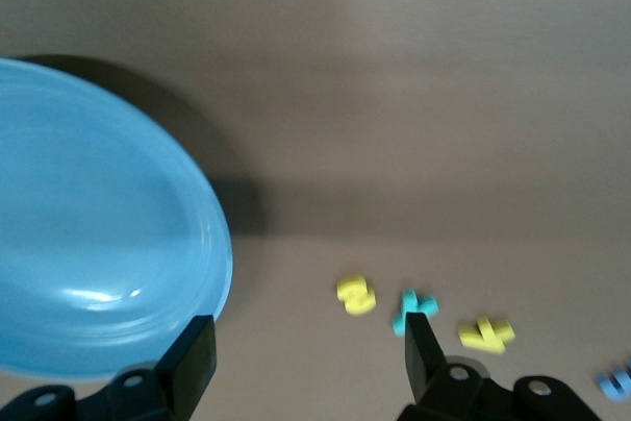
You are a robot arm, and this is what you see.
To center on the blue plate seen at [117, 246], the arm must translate left.
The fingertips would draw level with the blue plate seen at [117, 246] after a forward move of 0.076 m.
